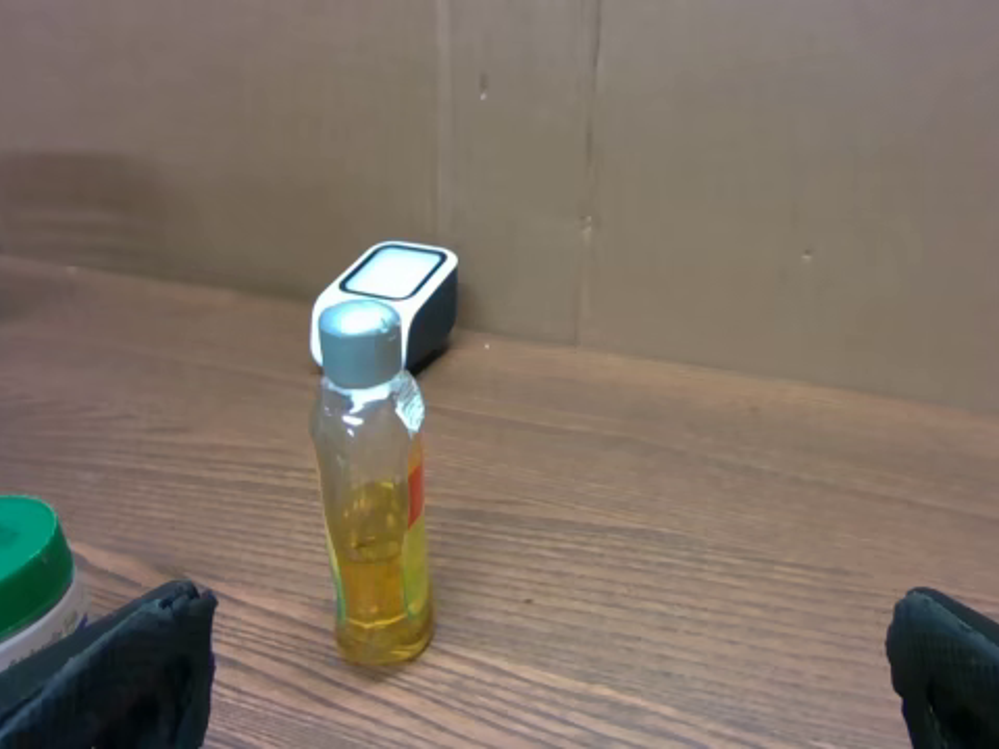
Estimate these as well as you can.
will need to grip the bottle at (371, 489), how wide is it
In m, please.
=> My estimate is 0.041 meters.
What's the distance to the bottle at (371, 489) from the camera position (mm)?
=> That's 272 millimeters.
